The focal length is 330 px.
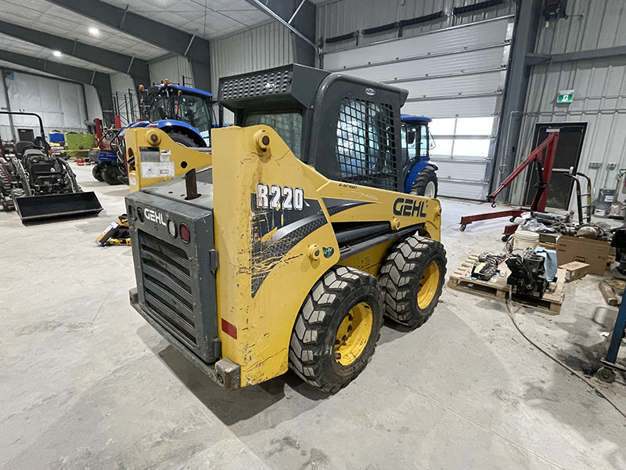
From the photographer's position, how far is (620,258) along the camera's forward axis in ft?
15.9

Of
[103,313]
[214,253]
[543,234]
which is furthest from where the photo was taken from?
[543,234]

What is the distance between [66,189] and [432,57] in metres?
10.4

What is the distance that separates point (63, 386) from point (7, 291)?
220cm

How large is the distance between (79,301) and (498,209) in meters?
9.45

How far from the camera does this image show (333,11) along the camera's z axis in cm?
1178

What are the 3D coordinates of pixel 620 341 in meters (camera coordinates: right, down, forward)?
(2.16, 0.75, 2.34)

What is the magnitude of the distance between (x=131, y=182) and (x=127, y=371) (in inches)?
58.1

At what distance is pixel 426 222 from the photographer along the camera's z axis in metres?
3.34

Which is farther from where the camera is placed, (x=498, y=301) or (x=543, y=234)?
(x=543, y=234)

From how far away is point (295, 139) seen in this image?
2318mm

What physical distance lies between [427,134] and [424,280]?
18.4 ft

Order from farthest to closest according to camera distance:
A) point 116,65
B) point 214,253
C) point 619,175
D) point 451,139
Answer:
point 116,65, point 451,139, point 619,175, point 214,253

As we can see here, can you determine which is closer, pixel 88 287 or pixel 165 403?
pixel 165 403

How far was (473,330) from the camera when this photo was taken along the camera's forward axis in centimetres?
312

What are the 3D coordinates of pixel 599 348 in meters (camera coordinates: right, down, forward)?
(2.44, 0.97, 2.84)

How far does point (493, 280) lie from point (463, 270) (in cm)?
40

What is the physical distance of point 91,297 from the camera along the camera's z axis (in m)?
3.60

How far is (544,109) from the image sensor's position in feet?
29.6

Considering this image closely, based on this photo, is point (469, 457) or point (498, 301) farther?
point (498, 301)

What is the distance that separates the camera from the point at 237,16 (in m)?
12.3

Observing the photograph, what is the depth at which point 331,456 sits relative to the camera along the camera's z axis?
1796mm

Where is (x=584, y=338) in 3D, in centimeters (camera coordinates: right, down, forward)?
(244, 93, 301)
